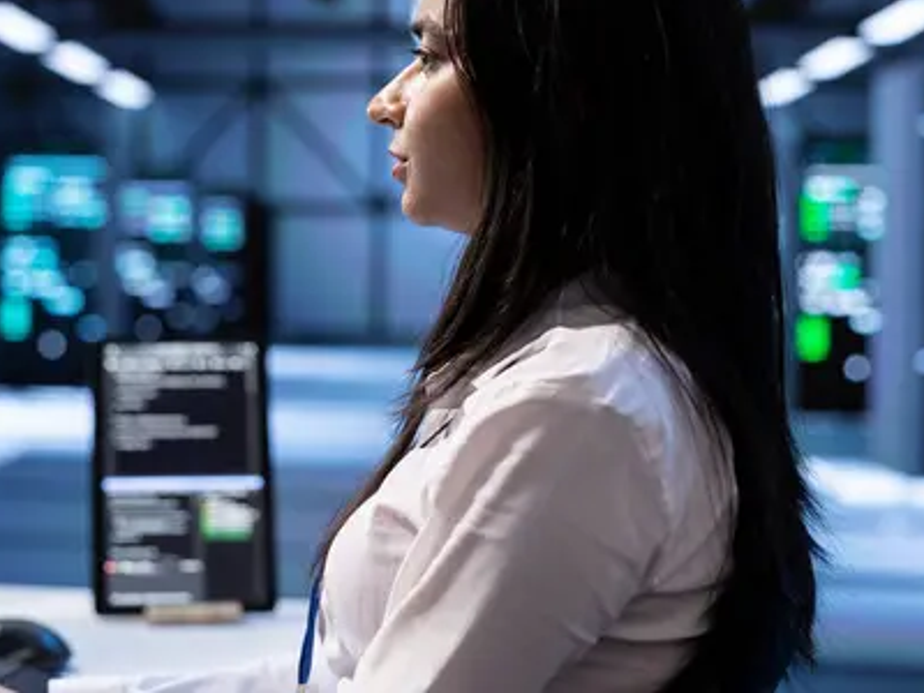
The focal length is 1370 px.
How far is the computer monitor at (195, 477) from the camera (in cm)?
191.0
